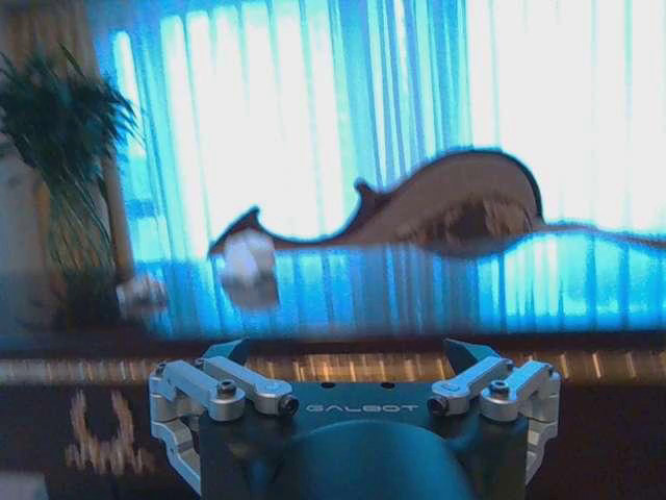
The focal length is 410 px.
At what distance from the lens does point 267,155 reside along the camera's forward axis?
6.369 feet

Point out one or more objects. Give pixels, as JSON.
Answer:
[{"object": "larger scrap", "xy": [248, 269]}]
